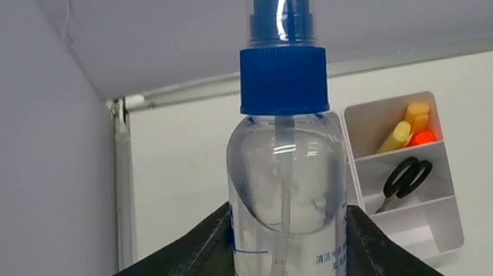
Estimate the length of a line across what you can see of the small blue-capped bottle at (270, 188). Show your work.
True span ≈ 3.0 cm
Endpoints: (229, 189), (345, 188)
Span in the image = √((345 − 229)² + (189 − 188)²) = 116 px
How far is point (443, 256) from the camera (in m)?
0.493
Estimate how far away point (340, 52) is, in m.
0.609
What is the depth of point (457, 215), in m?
0.438
